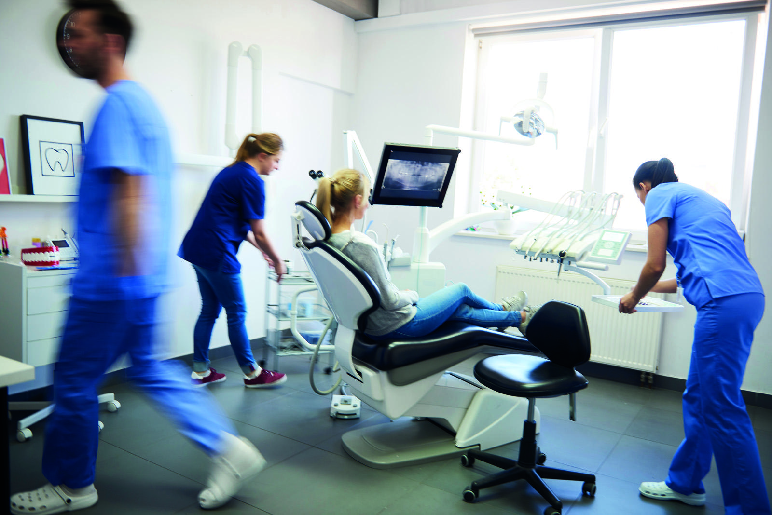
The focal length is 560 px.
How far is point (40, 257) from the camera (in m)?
2.50
